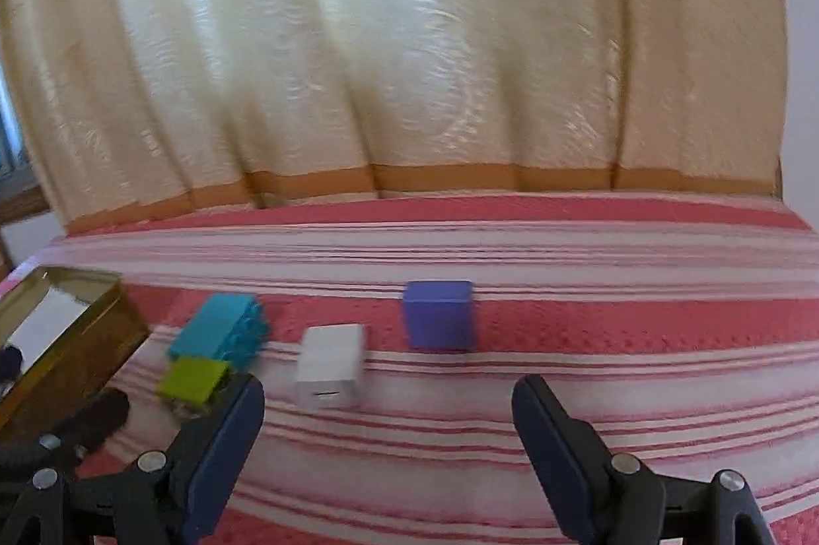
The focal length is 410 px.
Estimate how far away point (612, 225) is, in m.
0.33
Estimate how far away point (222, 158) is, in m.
0.45
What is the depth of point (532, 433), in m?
0.09
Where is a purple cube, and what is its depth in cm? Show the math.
Pixel: (438, 310)
Edges: (438, 281), (438, 350)
Span in the image = 350 − 281 = 69 px
Physical span ≈ 4.1 cm
Distance from the camera = focal length × physical span / span in the image = 410 × 4.1 / 69 = 24.4 cm
